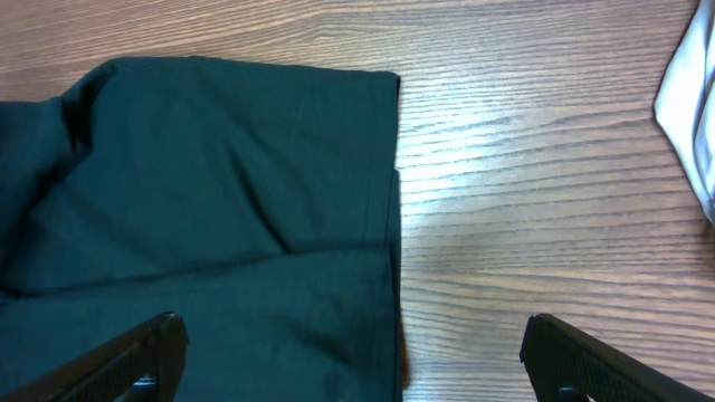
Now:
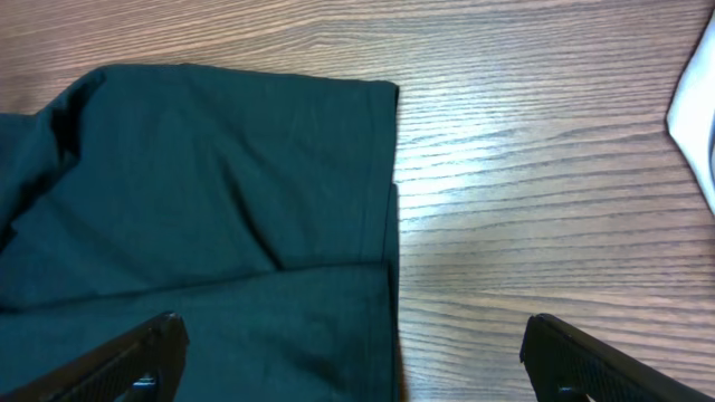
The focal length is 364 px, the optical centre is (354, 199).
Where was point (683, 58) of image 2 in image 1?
[670, 48]
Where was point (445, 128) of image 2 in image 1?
[444, 117]
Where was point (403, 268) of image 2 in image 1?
[405, 250]
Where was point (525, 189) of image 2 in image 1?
[520, 174]
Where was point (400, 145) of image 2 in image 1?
[401, 133]
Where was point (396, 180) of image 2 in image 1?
[397, 166]
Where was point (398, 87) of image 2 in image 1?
[399, 77]
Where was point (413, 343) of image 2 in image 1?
[415, 320]
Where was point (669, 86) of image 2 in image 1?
[657, 75]
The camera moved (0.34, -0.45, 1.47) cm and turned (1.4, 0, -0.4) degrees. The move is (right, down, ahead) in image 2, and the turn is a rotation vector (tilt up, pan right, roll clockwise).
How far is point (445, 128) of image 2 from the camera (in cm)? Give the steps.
Same point in image 1: (444, 117)
Lens distortion: small
Corrected for the turn = (444, 117) rotated by (-1.4, 0, 0.4) degrees = (444, 127)
Shift in x = 444 − 445 = -1 px, too small to triangulate
Depth ≈ 27.7 cm
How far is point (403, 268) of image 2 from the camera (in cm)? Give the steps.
Same point in image 1: (405, 250)
Lens distortion: small
Corrected for the turn = (405, 250) rotated by (-1.4, 0, 0.4) degrees = (405, 259)
Shift in y = 259 − 268 = -9 px, too small to triangulate
Depth ≈ 28.2 cm
